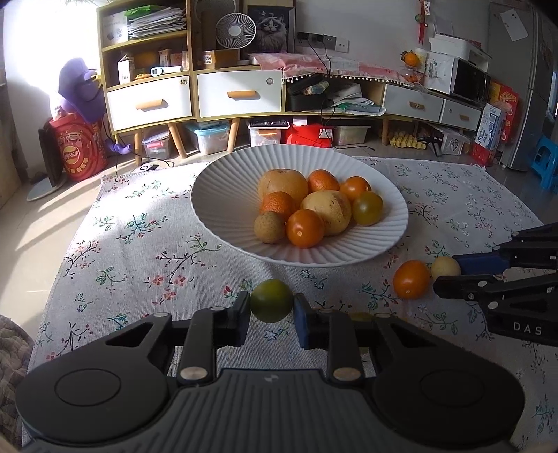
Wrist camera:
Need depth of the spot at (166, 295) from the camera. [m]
0.18 m.
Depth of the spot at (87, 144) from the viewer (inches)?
Roughly 36 in from the viewpoint.
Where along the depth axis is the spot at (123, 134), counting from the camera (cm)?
Maybe 93 cm.
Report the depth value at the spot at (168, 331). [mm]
The camera is 86 mm from the spot at (168, 331).
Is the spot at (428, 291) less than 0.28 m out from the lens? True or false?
true
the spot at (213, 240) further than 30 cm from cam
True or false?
false
